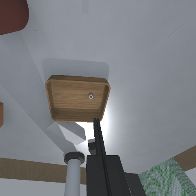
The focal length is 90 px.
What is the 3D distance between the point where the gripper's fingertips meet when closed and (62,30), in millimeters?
157

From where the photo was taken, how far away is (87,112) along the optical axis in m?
0.25

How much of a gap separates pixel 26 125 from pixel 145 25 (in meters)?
0.37

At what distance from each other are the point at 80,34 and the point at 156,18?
0.12m

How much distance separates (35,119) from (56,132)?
0.240 ft

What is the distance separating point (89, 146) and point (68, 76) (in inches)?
10.65

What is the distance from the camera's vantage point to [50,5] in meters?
0.12

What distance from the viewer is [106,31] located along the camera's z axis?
0.15m

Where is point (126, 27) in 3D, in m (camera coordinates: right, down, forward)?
(0.046, -0.116, 0.158)

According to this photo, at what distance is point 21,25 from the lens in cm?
11.5

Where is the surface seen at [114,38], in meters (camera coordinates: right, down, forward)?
(0.027, -0.104, 0.163)

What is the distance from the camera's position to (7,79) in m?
0.17

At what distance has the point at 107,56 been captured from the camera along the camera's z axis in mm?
178

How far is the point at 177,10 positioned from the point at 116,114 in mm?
226

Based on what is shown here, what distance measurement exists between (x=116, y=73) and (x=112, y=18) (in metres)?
0.09

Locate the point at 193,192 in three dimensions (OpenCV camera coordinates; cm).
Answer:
(159.6, 162.6, 179.2)

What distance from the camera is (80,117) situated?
0.790ft

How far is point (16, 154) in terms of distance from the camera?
0.33m

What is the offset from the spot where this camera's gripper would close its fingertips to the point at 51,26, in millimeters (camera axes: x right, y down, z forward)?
(-72, -151, 5)

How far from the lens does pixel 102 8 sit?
0.452ft
